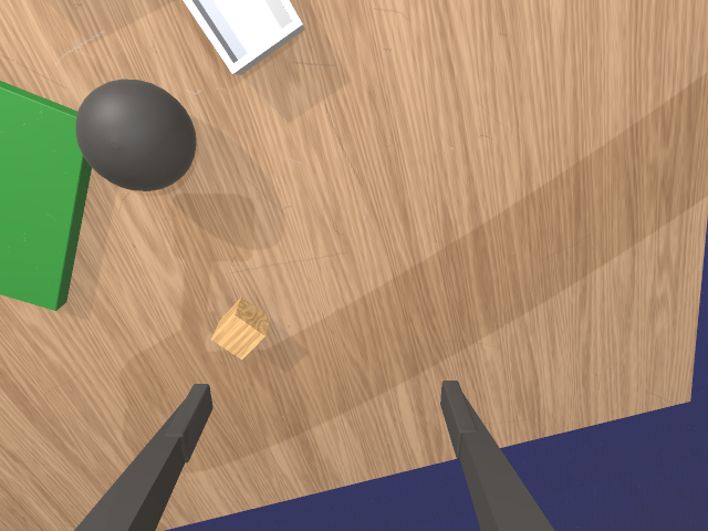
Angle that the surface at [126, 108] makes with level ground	37 degrees
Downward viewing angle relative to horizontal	66 degrees
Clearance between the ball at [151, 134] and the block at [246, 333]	90 mm
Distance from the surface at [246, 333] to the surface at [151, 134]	136 mm
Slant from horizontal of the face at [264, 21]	0 degrees
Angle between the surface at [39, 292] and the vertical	90 degrees
